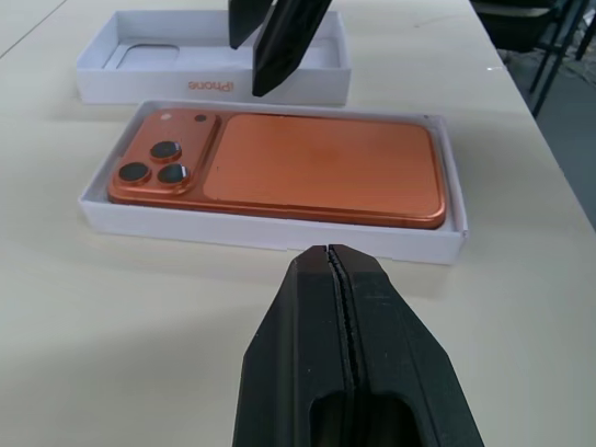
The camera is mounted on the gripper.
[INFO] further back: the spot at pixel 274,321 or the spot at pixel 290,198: The spot at pixel 290,198.
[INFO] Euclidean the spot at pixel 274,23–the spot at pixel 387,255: 13.6 cm.
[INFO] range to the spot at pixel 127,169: 20.5 cm.
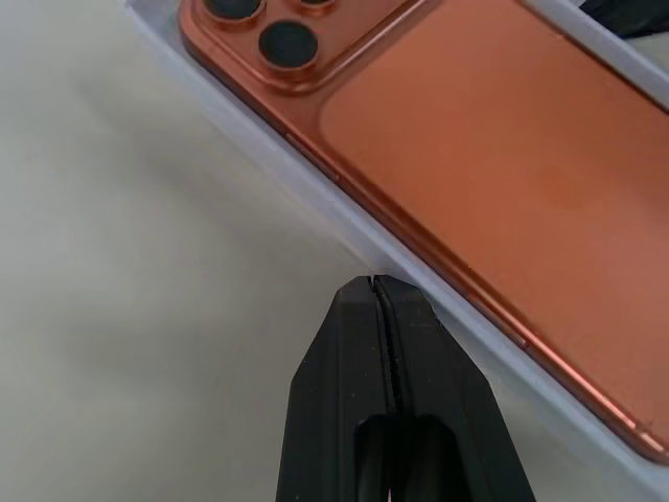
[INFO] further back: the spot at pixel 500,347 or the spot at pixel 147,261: The spot at pixel 147,261.
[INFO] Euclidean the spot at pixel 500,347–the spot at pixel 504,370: 0.6 cm.
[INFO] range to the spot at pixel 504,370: 8.5 cm.
